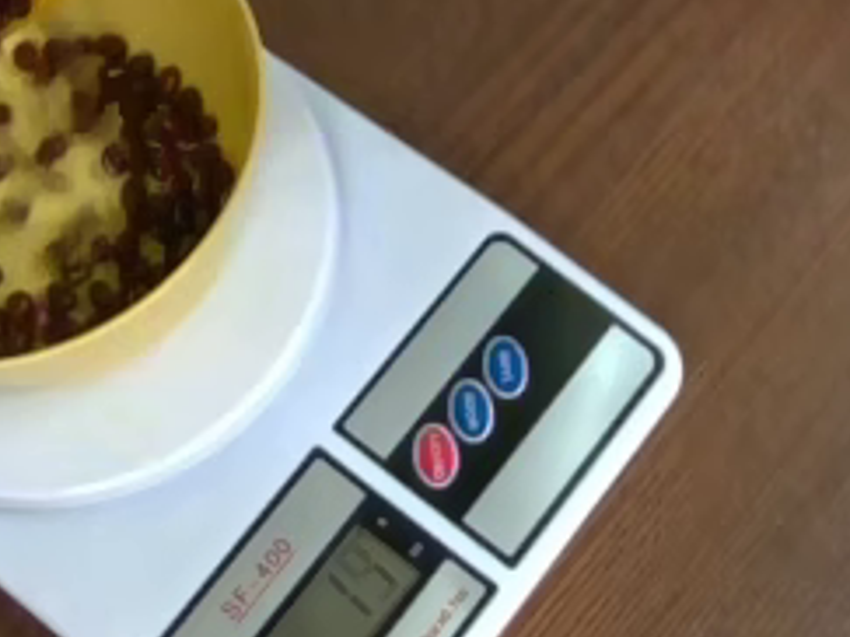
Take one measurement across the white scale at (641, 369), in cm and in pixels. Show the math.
Real span ≈ 15.0 cm
Opposite edges: (38, 615), (419, 158)
Apparent span = sqrt((419 - 38)^2 + (615 - 158)^2) = 595 px
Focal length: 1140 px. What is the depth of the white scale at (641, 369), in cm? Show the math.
Distance = focal length * real span / apparent span = 1140 * 15.0 / 595 = 28.7 cm
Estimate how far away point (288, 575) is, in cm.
27.2
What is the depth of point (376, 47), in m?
0.337
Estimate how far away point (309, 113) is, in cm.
29.2
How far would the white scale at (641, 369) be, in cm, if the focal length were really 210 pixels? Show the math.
Distance = focal length * real span / apparent span = 210 * 15.0 / 595 = 5.3 cm
